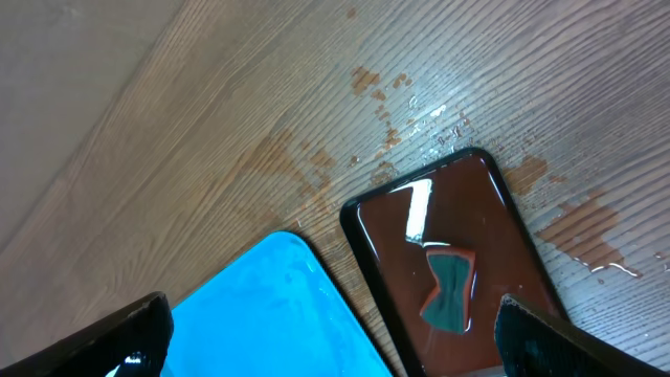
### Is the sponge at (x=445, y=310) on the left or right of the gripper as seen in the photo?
Right

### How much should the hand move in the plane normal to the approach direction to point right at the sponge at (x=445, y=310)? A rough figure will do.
Right 5 inches, down 9 inches

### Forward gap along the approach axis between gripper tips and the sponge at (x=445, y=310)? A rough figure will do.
About 9 inches

